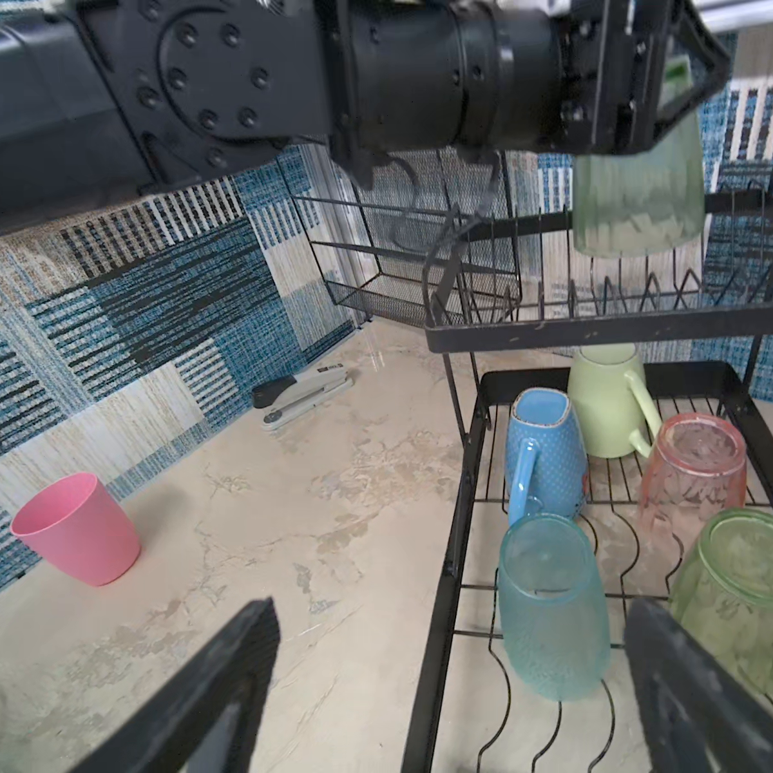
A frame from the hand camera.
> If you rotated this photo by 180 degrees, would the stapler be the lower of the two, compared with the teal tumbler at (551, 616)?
yes
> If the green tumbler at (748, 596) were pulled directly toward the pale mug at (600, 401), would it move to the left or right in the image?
left
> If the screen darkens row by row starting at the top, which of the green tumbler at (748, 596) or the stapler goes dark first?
the stapler
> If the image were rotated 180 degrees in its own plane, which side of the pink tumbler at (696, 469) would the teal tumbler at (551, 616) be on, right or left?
right
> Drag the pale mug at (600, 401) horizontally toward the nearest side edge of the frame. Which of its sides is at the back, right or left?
left
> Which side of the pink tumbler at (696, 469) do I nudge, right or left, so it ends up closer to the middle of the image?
right
